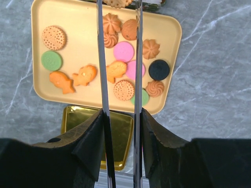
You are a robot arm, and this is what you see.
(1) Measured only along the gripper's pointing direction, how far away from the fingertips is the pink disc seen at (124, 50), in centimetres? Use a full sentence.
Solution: The forward distance from the fingertips along the tool axis to the pink disc seen at (124, 50) is 20.0 cm.
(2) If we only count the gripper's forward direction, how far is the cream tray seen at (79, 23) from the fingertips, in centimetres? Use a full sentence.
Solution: Looking down the gripper's axis, the fingertips are behind the cream tray seen at (79, 23) by 23.3 cm.
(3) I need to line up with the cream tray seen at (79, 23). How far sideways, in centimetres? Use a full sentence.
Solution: The horizontal offset in the image from the tool tip to the cream tray seen at (79, 23) is 10.0 cm to the left.
